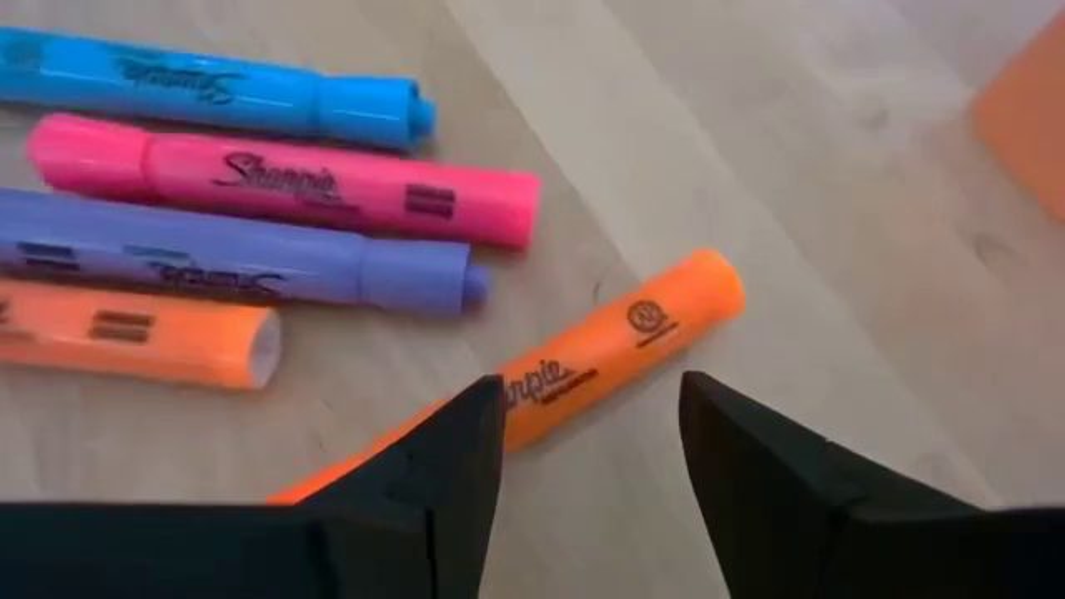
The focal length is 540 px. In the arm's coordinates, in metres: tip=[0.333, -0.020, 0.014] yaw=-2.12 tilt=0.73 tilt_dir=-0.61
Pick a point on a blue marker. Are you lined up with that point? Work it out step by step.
Blue marker: at (218, 92)
Where the gripper would land if lowered vertically: (582, 399)
Offset right in the image ≈ -0.087 m
Offset up in the image ≈ 0.072 m
Image right, in the arm's axes = (cos(yaw), sin(yaw)) = (cos(-2.12), sin(-2.12)) = (-0.522, -0.853)
Image up, in the arm's axes = (-sin(yaw), cos(yaw)) = (0.853, -0.522)
Move = offset right × image right + offset up × image up = -0.087 × (-0.522, -0.853) + 0.072 × (0.853, -0.522) = (0.107, 0.037) m
New position = tip + move = (0.333, -0.020) + (0.107, 0.037) = (0.440, 0.017) m
Distance to move = √(0.107² + 0.037²) = 0.113 m
Lined up (within 0.02 m)? 0.113 ≥ 0.02, so no
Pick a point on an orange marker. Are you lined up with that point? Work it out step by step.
Orange marker: at (616, 340)
Where the gripper would land if lowered vertically: (582, 399)
Offset right in the image ≈ 0.007 m
Offset up in the image ≈ 0.013 m
Image right, in the arm's axes = (cos(yaw), sin(yaw)) = (cos(-2.12), sin(-2.12)) = (-0.522, -0.853)
Image up, in the arm's axes = (-sin(yaw), cos(yaw)) = (0.853, -0.522)
Move = offset right × image right + offset up × image up = 0.007 × (-0.522, -0.853) + 0.013 × (0.853, -0.522) = (0.007, -0.013) m
New position = tip + move = (0.333, -0.020) + (0.007, -0.013) = (0.340, -0.033) m
Distance to move = √(0.007² + (-0.013)²) = 0.015 m
Lined up (within 0.02 m)? 0.015 < 0.02, so yes
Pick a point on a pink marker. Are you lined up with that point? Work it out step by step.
Pink marker: at (300, 175)
Where the gripper would land if lowered vertically: (582, 399)
Offset right in the image ≈ -0.065 m
Offset up in the image ≈ 0.051 m
Image right, in the arm's axes = (cos(yaw), sin(yaw)) = (cos(-2.12), sin(-2.12)) = (-0.522, -0.853)
Image up, in the arm's axes = (-sin(yaw), cos(yaw)) = (0.853, -0.522)
Move = offset right × image right + offset up × image up = -0.065 × (-0.522, -0.853) + 0.051 × (0.853, -0.522) = (0.077, 0.029) m
New position = tip + move = (0.333, -0.020) + (0.077, 0.029) = (0.410, 0.009) m
Distance to move = √(0.077² + 0.029²) = 0.082 m
Lined up (within 0.02 m)? 0.082 ≥ 0.02, so no
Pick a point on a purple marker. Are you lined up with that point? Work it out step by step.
Purple marker: at (233, 258)
Where the gripper would land if lowered vertically: (582, 399)
Offset right in the image ≈ -0.076 m
Offset up in the image ≈ 0.028 m
Image right, in the arm's axes = (cos(yaw), sin(yaw)) = (cos(-2.12), sin(-2.12)) = (-0.522, -0.853)
Image up, in the arm's axes = (-sin(yaw), cos(yaw)) = (0.853, -0.522)
Move = offset right × image right + offset up × image up = -0.076 × (-0.522, -0.853) + 0.028 × (0.853, -0.522) = (0.064, 0.050) m
New position = tip + move = (0.333, -0.020) + (0.064, 0.050) = (0.397, 0.030) m
Distance to move = √(0.064² + 0.050²) = 0.081 m
Lined up (within 0.02 m)? 0.081 ≥ 0.02, so no
